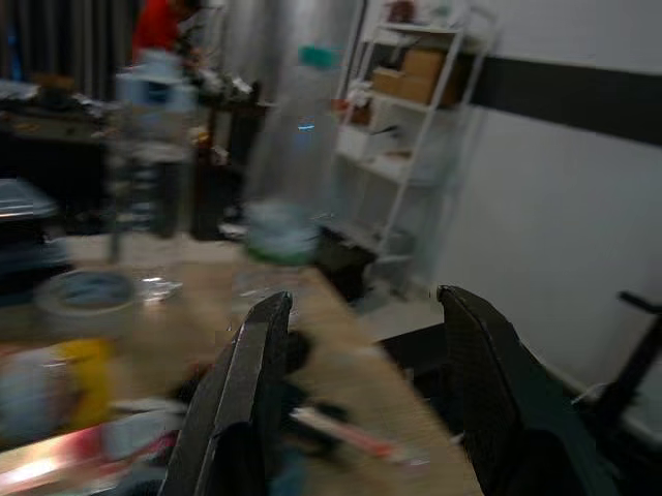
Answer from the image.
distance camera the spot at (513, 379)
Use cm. 7.1 cm or so.
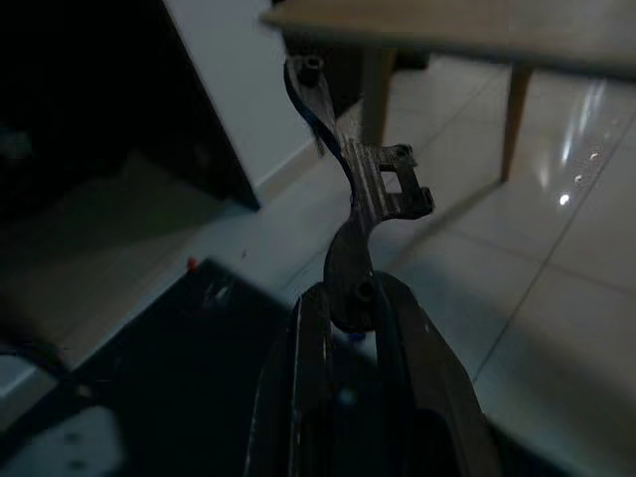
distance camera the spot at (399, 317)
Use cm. 8.4 cm or so.
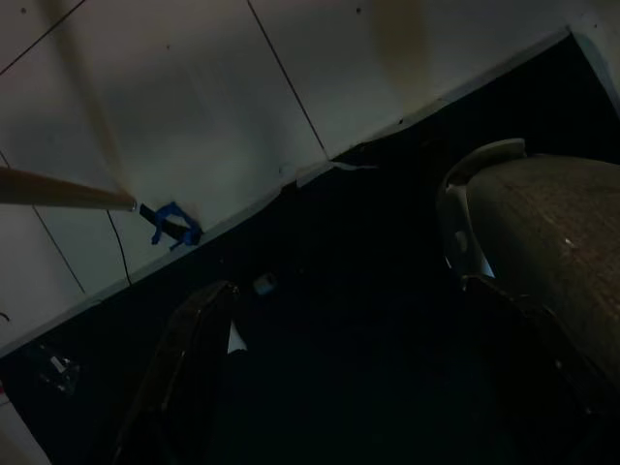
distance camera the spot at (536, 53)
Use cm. 52.2 cm or so.
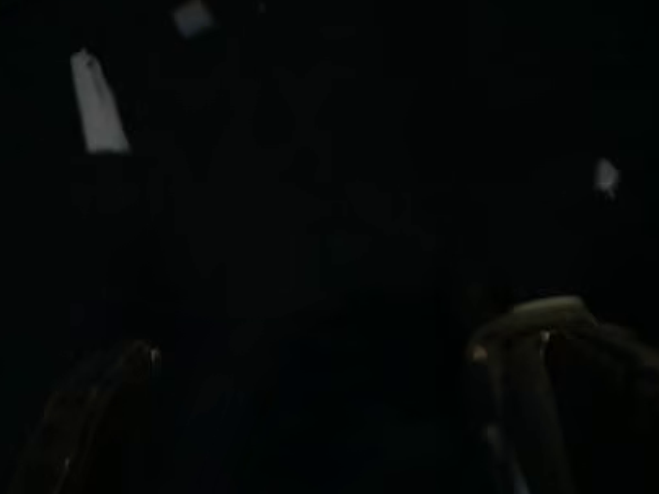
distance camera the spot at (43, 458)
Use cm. 7.5 cm or so.
